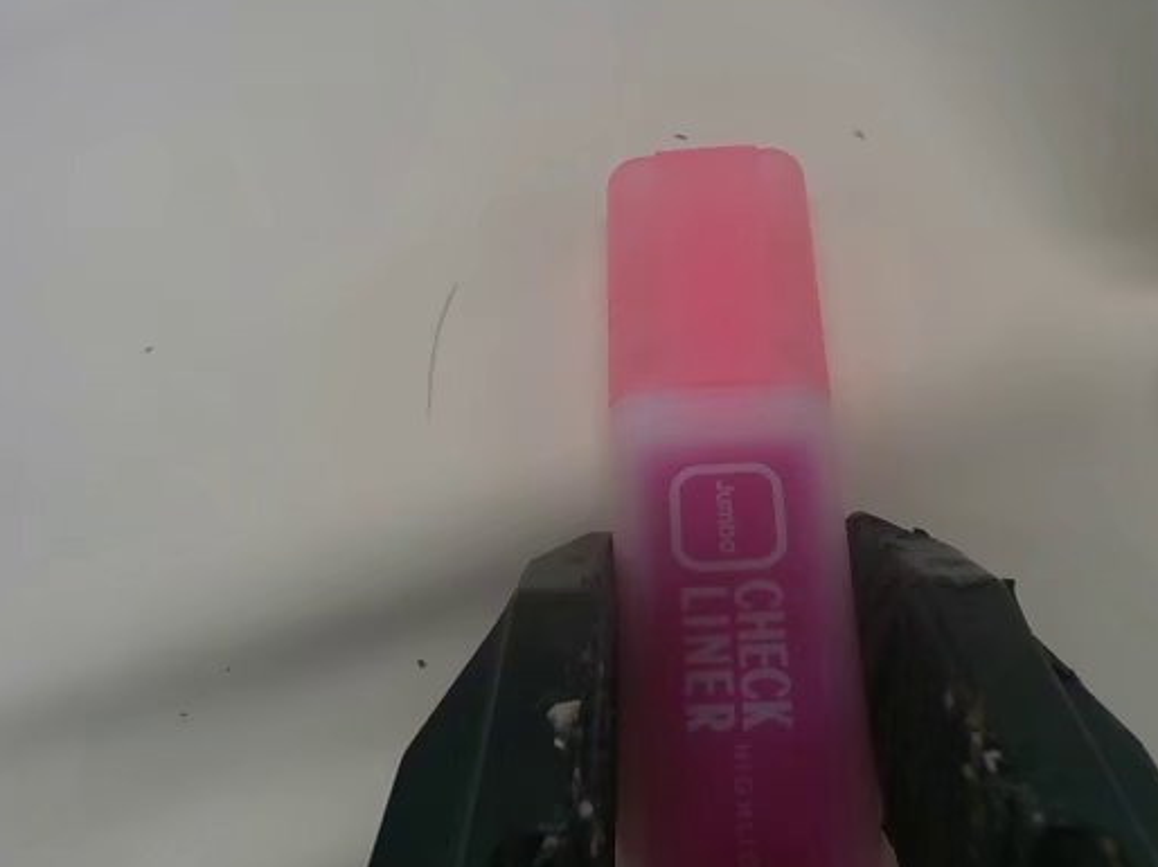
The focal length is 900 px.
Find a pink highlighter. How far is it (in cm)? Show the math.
Location: (749, 796)
Opposite edges: (622, 588), (847, 582)
Size in pixels = sqrt((847 - 622)^2 + (588 - 582)^2) = 225 px
Actual size: about 2.1 cm
Depth = focal length * actual size / size in pixels = 900 * 2.1 / 225 = 8.4 cm
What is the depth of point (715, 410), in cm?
9.1
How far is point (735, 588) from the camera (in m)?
0.08
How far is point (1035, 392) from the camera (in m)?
0.10
